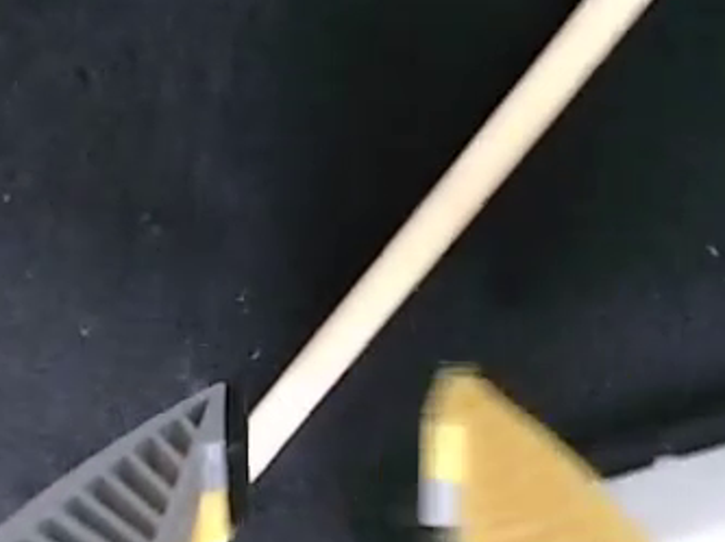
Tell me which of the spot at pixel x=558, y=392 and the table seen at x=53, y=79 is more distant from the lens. The spot at pixel x=558, y=392
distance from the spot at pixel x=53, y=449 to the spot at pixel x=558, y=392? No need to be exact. 74mm
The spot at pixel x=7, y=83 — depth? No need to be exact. 117mm
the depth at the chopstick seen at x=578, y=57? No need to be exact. 123mm
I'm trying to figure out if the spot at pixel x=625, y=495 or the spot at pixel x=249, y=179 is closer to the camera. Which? The spot at pixel x=249, y=179
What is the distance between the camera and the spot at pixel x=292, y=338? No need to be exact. 138mm
